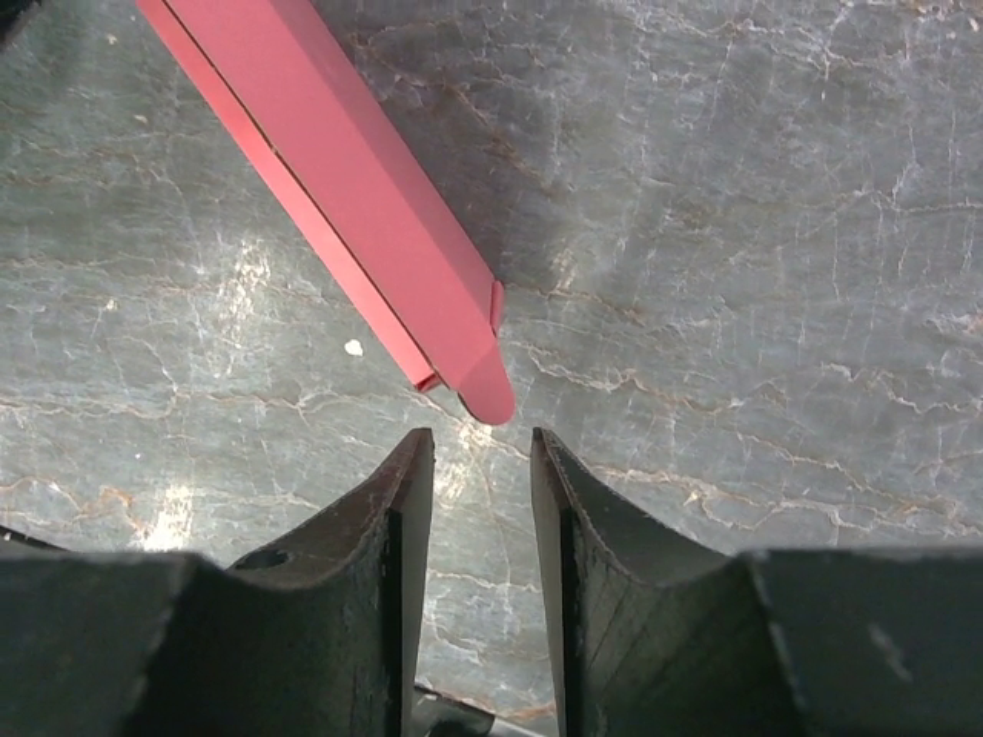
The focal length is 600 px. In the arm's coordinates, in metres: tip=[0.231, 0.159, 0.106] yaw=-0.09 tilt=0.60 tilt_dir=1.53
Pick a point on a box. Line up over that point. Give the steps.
Box: at (352, 200)
Going straight down, the gripper lands at: (488, 348)
Offset right in the image ≈ -0.028 m
Offset up in the image ≈ 0.058 m
Image right, in the arm's axes = (cos(yaw), sin(yaw)) = (cos(-0.09), sin(-0.09)) = (0.996, -0.090)
Image up, in the arm's axes = (-sin(yaw), cos(yaw)) = (0.090, 0.996)
Move = offset right × image right + offset up × image up = -0.028 × (0.996, -0.090) + 0.058 × (0.090, 0.996) = (-0.023, 0.060) m
New position = tip + move = (0.231, 0.159) + (-0.023, 0.060) = (0.208, 0.219) m
Length of the move = √((-0.023)² + 0.060²) = 0.064 m
Lined up before the move (within 0.02 m)? 0.064 ≥ 0.02, so no
